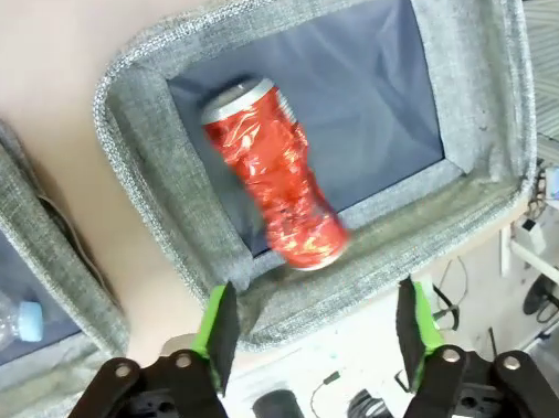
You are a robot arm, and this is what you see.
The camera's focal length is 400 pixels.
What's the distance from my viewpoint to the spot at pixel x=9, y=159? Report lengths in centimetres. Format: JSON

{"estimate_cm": 21.1}

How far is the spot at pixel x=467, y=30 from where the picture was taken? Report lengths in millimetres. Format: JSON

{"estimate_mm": 286}

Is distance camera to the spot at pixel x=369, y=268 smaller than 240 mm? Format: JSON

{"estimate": false}

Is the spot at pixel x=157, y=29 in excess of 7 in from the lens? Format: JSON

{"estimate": true}

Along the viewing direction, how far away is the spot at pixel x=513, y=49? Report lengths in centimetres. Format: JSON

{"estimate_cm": 25.2}

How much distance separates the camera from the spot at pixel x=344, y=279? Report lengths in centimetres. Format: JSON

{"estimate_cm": 30.5}

